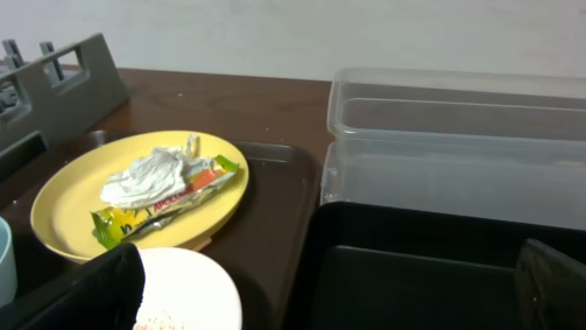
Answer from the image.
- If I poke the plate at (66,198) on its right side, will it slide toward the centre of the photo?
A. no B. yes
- A
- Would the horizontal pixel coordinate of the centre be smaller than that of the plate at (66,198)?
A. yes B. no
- B
